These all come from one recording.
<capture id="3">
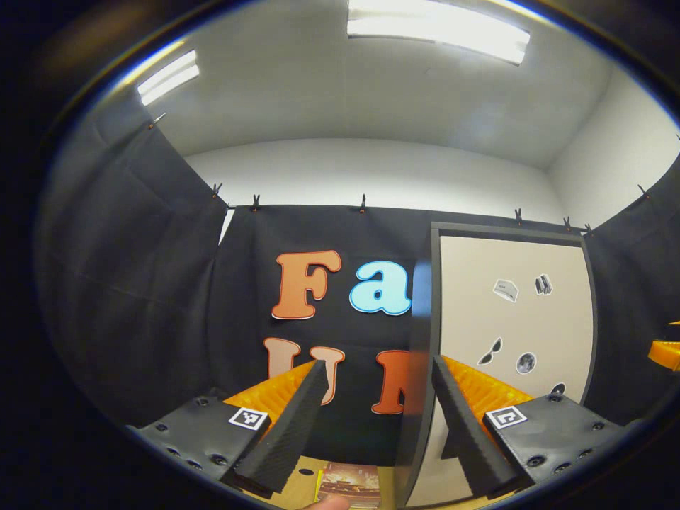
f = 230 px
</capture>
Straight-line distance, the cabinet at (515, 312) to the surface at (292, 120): 2426 mm.
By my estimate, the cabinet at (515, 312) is 280 mm from the camera.
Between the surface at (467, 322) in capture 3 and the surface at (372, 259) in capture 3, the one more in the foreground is the surface at (467, 322) in capture 3.
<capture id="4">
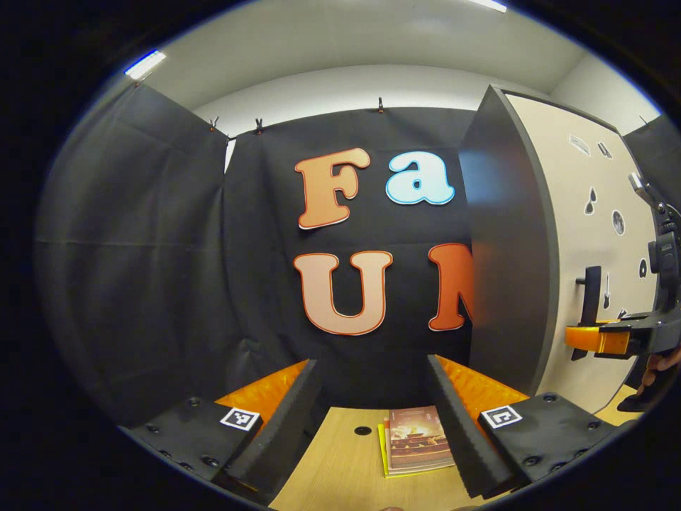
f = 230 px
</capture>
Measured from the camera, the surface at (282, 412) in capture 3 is 77 mm away.
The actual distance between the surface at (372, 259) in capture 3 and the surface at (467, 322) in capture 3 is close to 577 mm.
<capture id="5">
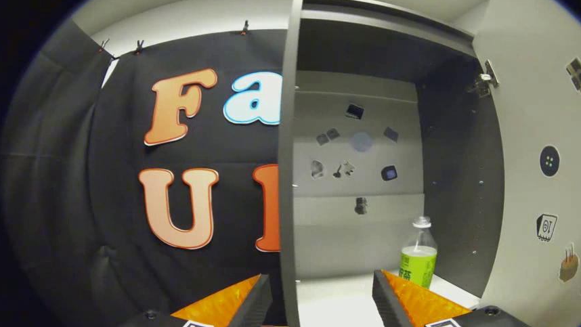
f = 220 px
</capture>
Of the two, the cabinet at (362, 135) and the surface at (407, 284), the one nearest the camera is the surface at (407, 284).
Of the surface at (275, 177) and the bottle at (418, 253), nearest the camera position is the bottle at (418, 253).
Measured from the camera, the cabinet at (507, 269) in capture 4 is 312 mm away.
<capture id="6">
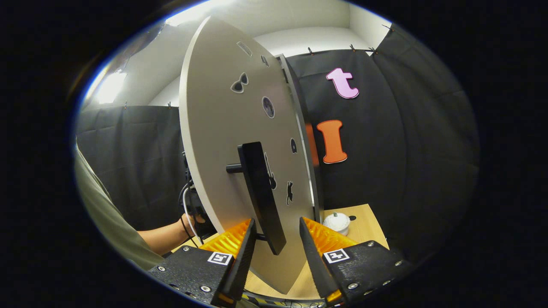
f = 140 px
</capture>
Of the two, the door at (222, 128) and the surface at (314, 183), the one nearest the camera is the door at (222, 128).
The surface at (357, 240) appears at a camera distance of 178 mm.
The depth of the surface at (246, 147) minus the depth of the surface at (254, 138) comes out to -32 mm.
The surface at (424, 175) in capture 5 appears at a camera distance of 514 mm.
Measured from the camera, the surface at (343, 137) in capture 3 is 2037 mm away.
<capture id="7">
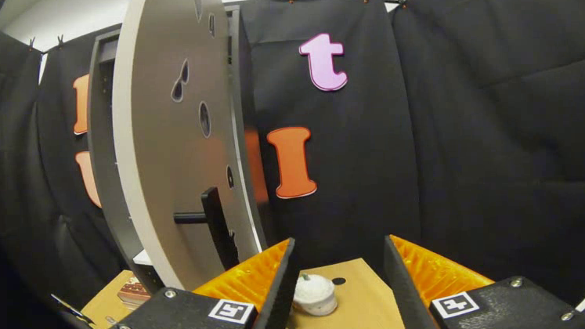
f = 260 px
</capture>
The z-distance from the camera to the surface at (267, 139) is 737 mm.
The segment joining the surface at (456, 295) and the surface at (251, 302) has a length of 80 mm.
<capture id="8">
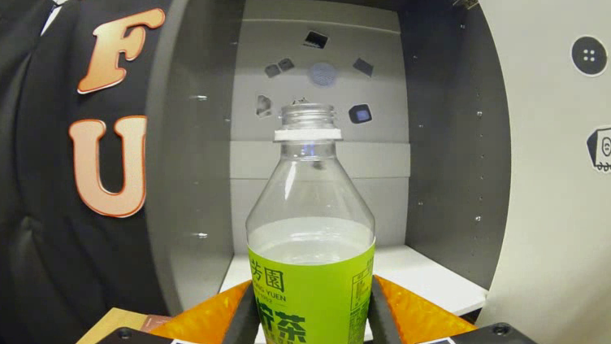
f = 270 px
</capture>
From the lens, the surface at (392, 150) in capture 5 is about 525 mm away.
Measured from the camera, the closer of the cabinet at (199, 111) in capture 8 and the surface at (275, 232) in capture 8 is the surface at (275, 232) in capture 8.
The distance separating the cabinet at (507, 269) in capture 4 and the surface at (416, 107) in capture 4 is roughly 836 mm.
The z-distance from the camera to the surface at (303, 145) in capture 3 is 2006 mm.
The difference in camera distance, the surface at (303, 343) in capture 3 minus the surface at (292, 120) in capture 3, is -1144 mm.
